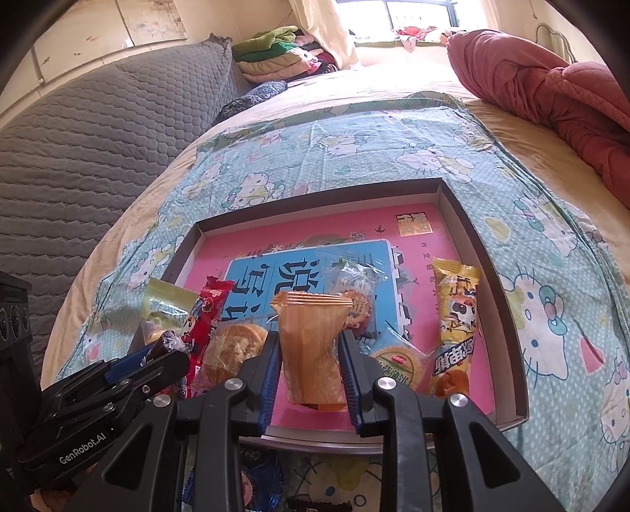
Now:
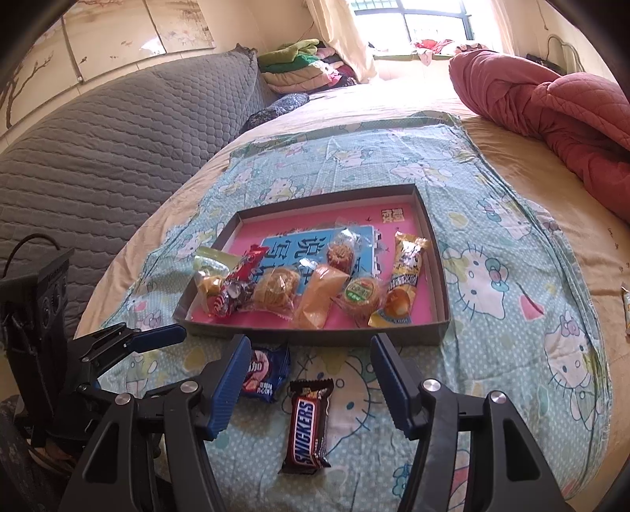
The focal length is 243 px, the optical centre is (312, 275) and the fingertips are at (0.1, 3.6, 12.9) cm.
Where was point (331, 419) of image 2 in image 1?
out of view
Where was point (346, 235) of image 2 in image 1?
[353, 263]
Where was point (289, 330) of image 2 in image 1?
[273, 439]
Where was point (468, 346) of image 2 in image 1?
[533, 431]
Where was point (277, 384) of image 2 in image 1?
[269, 507]
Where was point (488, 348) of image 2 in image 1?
[552, 425]
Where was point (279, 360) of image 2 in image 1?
[267, 477]
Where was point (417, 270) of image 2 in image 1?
[474, 328]
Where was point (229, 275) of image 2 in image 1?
[181, 330]
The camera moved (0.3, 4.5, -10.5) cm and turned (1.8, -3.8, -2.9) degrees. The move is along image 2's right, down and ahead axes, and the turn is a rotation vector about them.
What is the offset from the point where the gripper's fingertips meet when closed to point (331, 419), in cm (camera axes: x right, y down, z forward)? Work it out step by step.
Match in image 1: out of view, so can't triangulate
Estimated depth ≈ 17.4 cm
Right of the camera ≈ 1.6 cm
Down from the camera ≈ 11.8 cm
From the fingertips = (right, down, depth) - fingertips = (1.6, 11.8, 17.4) - (0.1, 3.6, 12.9) = (1.5, 8.2, 4.5) cm
Is that point where the fingertips would close? no
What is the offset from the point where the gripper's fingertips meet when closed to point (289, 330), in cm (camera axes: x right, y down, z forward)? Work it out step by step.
Match in image 1: (273, 439)
Lens distortion: too large to triangulate
Estimated depth ≈ 20.5 cm
Right of the camera = (x - centre x) · depth / focal length = (289 - 312) · 20.5 / 243 = -1.9 cm
Down from the camera = (y - centre y) · depth / focal length = (330 - 275) · 20.5 / 243 = 4.6 cm
From the fingertips = (right, down, depth) - fingertips = (-1.9, 4.6, 20.5) - (0.1, 3.6, 12.9) = (-2.0, 1.0, 7.6) cm
Is that point where the fingertips would close? no
